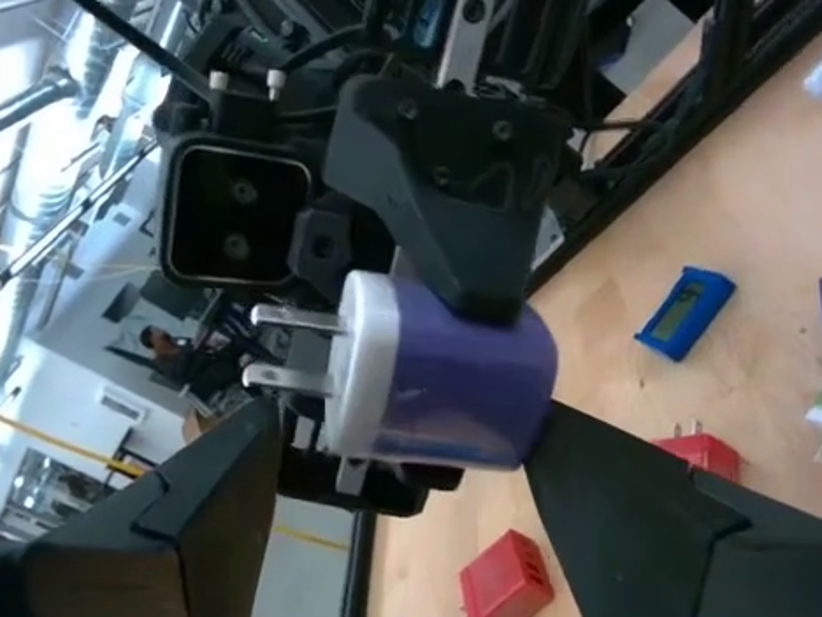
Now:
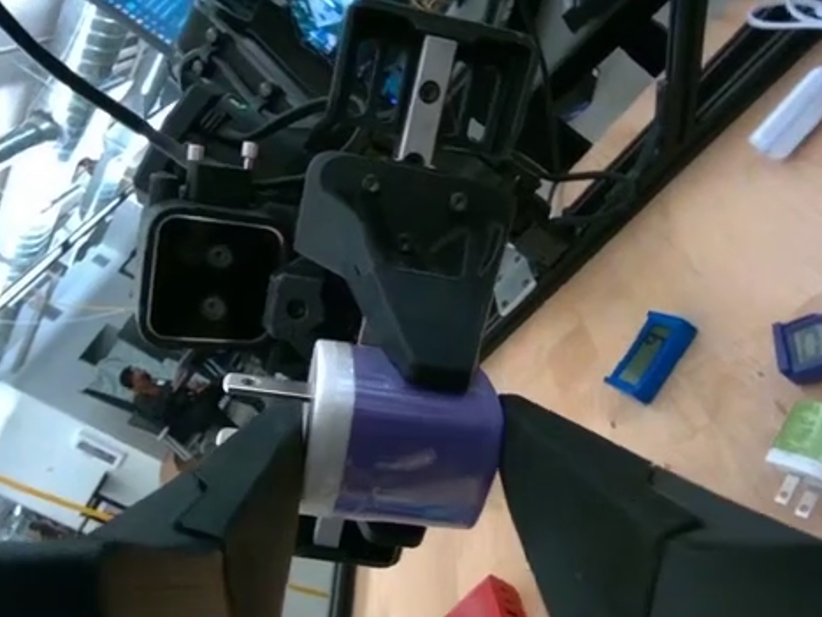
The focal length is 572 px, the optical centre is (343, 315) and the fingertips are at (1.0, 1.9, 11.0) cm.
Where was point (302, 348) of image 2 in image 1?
[329, 291]
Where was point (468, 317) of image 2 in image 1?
[515, 247]
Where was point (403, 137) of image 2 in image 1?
[442, 62]
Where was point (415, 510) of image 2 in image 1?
[456, 450]
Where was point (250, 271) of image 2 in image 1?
[274, 213]
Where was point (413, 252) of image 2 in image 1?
[451, 187]
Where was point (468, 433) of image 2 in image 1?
[517, 369]
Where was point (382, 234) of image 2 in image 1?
[418, 165]
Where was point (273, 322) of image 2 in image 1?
[298, 262]
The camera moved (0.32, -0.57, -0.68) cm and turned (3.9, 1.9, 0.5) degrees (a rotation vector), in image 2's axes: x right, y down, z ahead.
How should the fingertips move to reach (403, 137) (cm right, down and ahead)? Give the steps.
Same point in image 1: (442, 62)
Lens distortion: small
With the camera's turn undone = (442, 62) rotated by (-3.9, -1.9, -0.5) degrees = (418, 108)
Disparity in y = 108 - 137 = -29 px
Pixels from centre = 108 - 315 = -207 px
Depth = (focal length * move down - pixels from centre * move ahead) / disparity = (572 * (-0.57) - (-207) * (-0.68)) / (-29) = (-326.04 - 140.76) / (-29) = -466.8 / (-29) = 16.1 cm
Right of the camera = (x - centre x) * depth / focal length = (403 - 343) * 16.1 / 572 = 1.7 cm
Down from the camera = (y - centre y) * depth / focal length = (137 - 315) * 16.1 / 572 = -5.0 cm
Offset = (right, down, depth) - fingertips = (1.7, -5.0, 16.1) - (1.0, 1.9, 11.0) = (0.7, -6.9, 5.1) cm
Between the fingers? no
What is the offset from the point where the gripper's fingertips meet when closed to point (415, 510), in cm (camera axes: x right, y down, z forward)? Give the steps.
Same point in image 1: (456, 450)
Lens distortion: small
With the camera's turn undone = (456, 450) rotated by (-3.9, -1.9, -0.5) degrees = (440, 490)
Disparity in x = 440 - 415 = 25 px
Pixels from centre = 440 - 343 = 97 px
Depth = (focal length * move right - pixels from centre * move ahead) / disparity = (572 * 0.32 - 97 * (-0.68)) / 25 = (183.04 - (-65.96)) / 25 = 249 / 25 = 10.0 cm
Right of the camera = (x - centre x) * depth / focal length = (415 - 343) * 10.0 / 572 = 1.3 cm
Down from the camera = (y - centre y) * depth / focal length = (510 - 315) * 10.0 / 572 = 3.4 cm
Offset = (right, down, depth) - fingertips = (1.3, 3.4, 10.0) - (1.0, 1.9, 11.0) = (0.3, 1.5, -1.0) cm
Between the fingers? maybe
